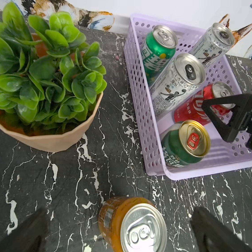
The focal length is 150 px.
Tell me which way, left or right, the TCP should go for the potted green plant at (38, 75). Left.
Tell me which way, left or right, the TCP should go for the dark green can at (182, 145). Right.
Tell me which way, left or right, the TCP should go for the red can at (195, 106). Right.
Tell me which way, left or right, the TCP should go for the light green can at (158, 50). Right.
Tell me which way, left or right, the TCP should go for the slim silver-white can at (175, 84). Right.
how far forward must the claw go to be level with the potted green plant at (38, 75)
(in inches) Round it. 4 inches.
